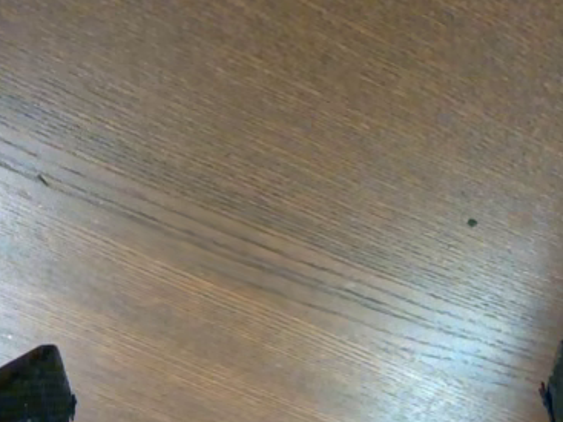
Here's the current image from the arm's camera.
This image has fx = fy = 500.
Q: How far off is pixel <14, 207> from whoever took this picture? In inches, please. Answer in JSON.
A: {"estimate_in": 9.3}
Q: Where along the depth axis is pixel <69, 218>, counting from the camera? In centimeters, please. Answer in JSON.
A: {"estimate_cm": 23.6}
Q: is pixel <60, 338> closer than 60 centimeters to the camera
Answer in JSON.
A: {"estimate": true}
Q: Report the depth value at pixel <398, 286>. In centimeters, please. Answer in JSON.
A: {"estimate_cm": 22.9}
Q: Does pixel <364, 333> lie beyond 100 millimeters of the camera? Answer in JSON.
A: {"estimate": true}
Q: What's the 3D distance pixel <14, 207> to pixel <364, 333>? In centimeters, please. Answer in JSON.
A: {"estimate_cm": 17.4}
